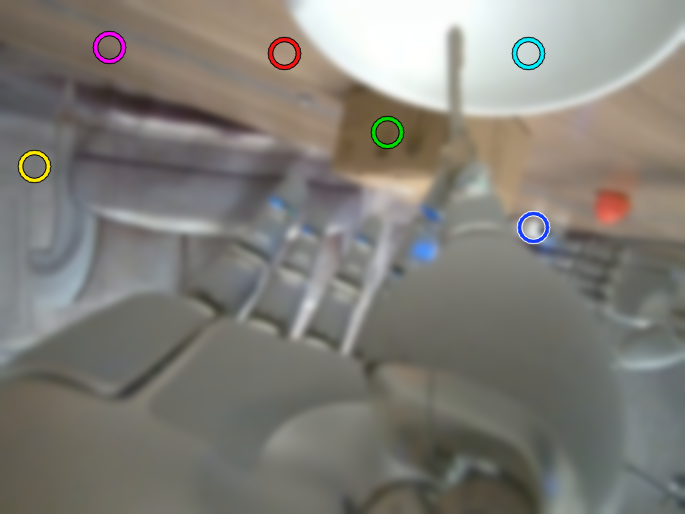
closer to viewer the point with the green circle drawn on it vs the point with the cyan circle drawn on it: The point with the cyan circle drawn on it.
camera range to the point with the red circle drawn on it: 326 millimetres.
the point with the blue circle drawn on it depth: 847 millimetres.
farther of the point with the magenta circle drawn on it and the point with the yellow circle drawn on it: The point with the yellow circle drawn on it.
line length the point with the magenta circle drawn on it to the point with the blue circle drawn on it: 944 millimetres.
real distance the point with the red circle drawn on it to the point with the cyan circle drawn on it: 250 millimetres.
